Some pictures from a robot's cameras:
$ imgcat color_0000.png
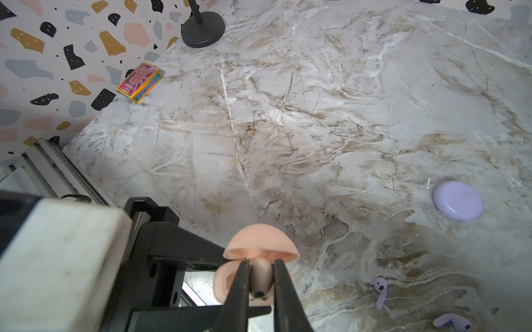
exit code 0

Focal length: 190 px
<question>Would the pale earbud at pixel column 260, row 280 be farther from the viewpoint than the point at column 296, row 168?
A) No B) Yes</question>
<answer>A) No</answer>
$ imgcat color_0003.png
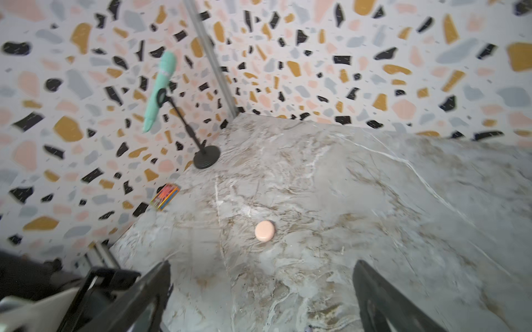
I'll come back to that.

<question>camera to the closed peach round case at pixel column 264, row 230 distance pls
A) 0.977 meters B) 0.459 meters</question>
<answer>B) 0.459 meters</answer>
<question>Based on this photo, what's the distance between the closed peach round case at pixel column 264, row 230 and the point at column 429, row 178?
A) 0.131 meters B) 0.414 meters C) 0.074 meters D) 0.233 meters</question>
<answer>B) 0.414 meters</answer>
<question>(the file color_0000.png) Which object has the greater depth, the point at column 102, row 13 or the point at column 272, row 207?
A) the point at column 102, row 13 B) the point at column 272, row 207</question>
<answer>A) the point at column 102, row 13</answer>
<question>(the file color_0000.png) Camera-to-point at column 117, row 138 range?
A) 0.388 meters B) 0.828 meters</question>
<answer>A) 0.388 meters</answer>
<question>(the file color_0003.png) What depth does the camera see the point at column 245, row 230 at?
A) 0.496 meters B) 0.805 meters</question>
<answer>A) 0.496 meters</answer>
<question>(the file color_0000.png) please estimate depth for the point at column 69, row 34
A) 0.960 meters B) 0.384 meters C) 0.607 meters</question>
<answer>B) 0.384 meters</answer>
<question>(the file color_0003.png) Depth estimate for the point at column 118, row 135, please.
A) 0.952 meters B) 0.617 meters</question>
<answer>B) 0.617 meters</answer>
